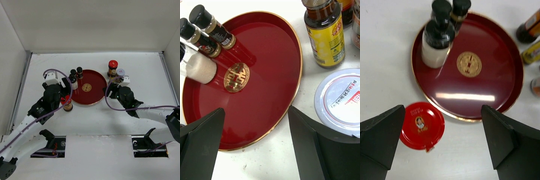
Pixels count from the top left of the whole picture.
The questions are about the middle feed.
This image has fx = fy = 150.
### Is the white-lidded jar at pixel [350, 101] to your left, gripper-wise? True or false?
false

